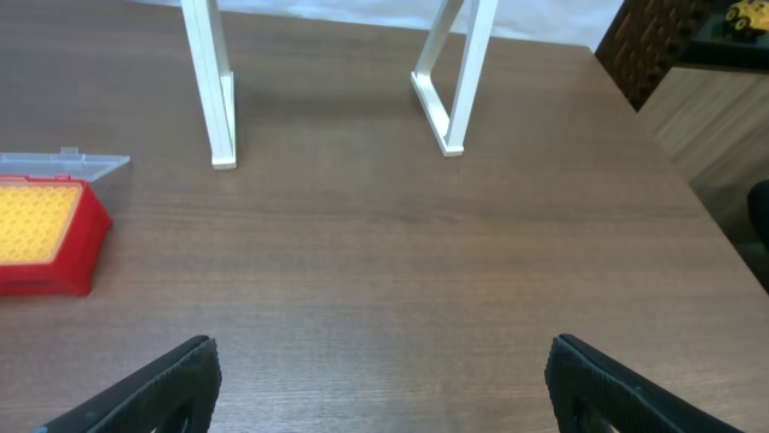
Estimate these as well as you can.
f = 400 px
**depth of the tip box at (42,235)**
12.1 in.

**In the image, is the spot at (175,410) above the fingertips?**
No.

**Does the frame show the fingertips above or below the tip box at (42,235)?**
Below.

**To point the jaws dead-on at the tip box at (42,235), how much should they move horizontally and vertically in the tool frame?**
Left: 10.7 in, down: 3.2 in.

